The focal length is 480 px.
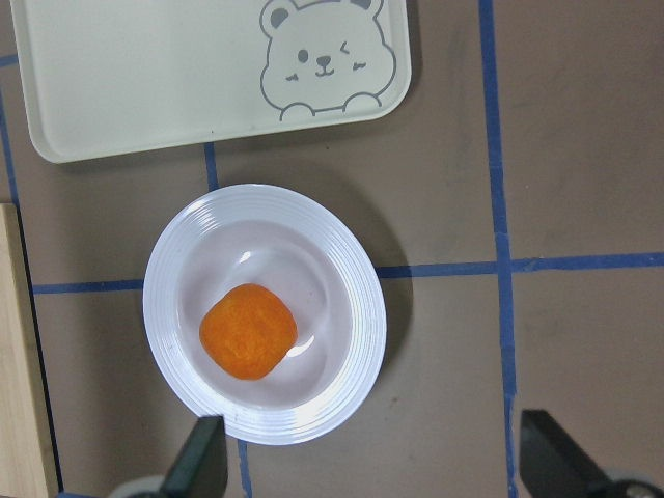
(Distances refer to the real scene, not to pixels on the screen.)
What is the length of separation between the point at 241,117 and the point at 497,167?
218 millimetres

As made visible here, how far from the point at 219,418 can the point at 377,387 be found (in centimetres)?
28.9

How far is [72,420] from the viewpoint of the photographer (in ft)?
1.710

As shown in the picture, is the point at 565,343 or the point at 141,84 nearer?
the point at 565,343

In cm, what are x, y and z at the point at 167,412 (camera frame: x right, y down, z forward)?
(-17.2, 16.8, 48.2)

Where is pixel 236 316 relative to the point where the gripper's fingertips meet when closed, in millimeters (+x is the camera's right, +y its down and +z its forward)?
(-89, -5, 208)

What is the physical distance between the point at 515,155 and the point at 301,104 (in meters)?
0.175

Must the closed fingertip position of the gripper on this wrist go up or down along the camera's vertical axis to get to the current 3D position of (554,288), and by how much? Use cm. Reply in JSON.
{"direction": "up", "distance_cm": 2.8}

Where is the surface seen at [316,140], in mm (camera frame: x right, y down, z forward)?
(-18, -88, 401)

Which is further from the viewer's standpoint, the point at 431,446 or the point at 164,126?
the point at 164,126

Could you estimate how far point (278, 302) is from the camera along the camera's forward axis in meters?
0.392

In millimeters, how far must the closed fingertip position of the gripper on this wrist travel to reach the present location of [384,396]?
263

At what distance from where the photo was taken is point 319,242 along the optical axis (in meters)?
0.383

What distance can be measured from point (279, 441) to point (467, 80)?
0.332 meters

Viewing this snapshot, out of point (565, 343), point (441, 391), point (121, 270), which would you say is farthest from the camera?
point (121, 270)

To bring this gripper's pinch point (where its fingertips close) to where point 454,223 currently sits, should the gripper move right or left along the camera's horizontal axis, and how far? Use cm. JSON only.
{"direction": "right", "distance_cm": 8.1}

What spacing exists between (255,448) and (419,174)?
0.977 ft

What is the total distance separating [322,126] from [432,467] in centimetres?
30.3

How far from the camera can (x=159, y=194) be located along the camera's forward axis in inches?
17.82

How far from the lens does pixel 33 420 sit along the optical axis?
20.43 inches

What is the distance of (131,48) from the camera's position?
440mm

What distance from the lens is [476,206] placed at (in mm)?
370

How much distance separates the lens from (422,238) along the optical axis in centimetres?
38.6

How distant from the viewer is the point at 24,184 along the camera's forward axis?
499 mm

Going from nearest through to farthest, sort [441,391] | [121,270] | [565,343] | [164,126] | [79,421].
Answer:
1. [565,343]
2. [441,391]
3. [164,126]
4. [121,270]
5. [79,421]

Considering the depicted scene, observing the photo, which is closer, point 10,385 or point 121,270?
point 121,270

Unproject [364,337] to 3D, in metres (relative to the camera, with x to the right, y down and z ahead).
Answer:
(0.021, 0.074, 0.384)
